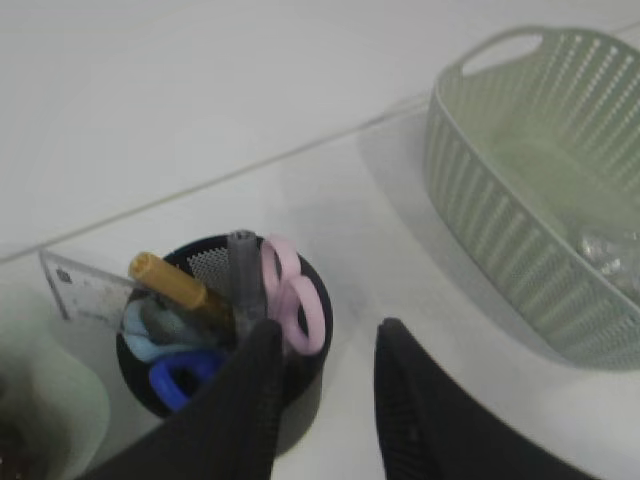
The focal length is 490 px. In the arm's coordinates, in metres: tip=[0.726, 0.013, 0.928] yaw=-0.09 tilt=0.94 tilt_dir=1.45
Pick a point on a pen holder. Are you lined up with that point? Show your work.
Pen holder: at (300, 384)
Where the gripper would land if lowered vertically: (310, 456)
Gap right in the picture ≈ -0.007 m
Gap up in the picture ≈ 0.011 m
Picture right, in the arm's axes = (cos(yaw), sin(yaw)) = (cos(-0.09), sin(-0.09)) = (0.996, -0.090)
Picture up, in the arm's axes = (-sin(yaw), cos(yaw)) = (0.090, 0.996)
Move = gap right × picture right + gap up × picture up = -0.007 × (0.996, -0.090) + 0.011 × (0.090, 0.996) = (-0.006, 0.012) m
Goal = tip + move = (0.726, 0.013) + (-0.006, 0.012) = (0.720, 0.025) m
Distance to move = √((-0.006)² + 0.012²) = 0.013 m
Lined up (within 0.02 m)? 0.013 < 0.02, so yes
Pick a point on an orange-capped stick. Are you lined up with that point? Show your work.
Orange-capped stick: at (170, 286)
Where the gripper would land if lowered vertically: (310, 456)
Gap right in the picture ≈ -0.059 m
Gap up in the picture ≈ 0.046 m
Picture right, in the arm's axes = (cos(yaw), sin(yaw)) = (cos(-0.09), sin(-0.09)) = (0.996, -0.090)
Picture up, in the arm's axes = (-sin(yaw), cos(yaw)) = (0.090, 0.996)
Move = gap right × picture right + gap up × picture up = -0.059 × (0.996, -0.090) + 0.046 × (0.090, 0.996) = (-0.055, 0.051) m
Goal = tip + move = (0.726, 0.013) + (-0.055, 0.051) = (0.671, 0.064) m
Distance to move = √((-0.055)² + 0.051²) = 0.075 m
Lined up (within 0.02 m)? 0.075 ≥ 0.02, so no
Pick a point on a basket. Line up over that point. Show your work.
Basket: at (499, 200)
Where the gripper would land if lowered vertically: (310, 456)
Gap right in the picture ≈ 0.095 m
Gap up in the picture ≈ 0.115 m
Picture right, in the arm's axes = (cos(yaw), sin(yaw)) = (cos(-0.09), sin(-0.09)) = (0.996, -0.090)
Picture up, in the arm's axes = (-sin(yaw), cos(yaw)) = (0.090, 0.996)
Move = gap right × picture right + gap up × picture up = 0.095 × (0.996, -0.090) + 0.115 × (0.090, 0.996) = (0.105, 0.106) m
Goal = tip + move = (0.726, 0.013) + (0.105, 0.106) = (0.831, 0.119) m
Distance to move = √(0.105² + 0.106²) = 0.149 m
Lined up before the move (within 0.02 m)? 0.149 ≥ 0.02, so no
